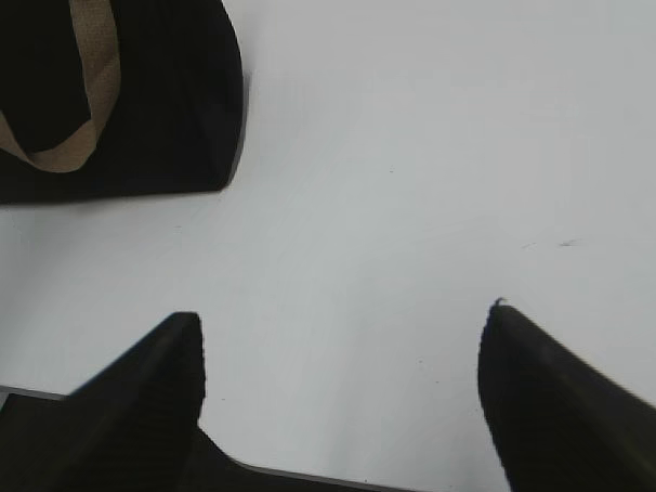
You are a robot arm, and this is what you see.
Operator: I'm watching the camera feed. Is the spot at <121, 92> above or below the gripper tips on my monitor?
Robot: above
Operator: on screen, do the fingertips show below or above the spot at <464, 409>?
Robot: above
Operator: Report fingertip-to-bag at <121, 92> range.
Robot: 12.0 in
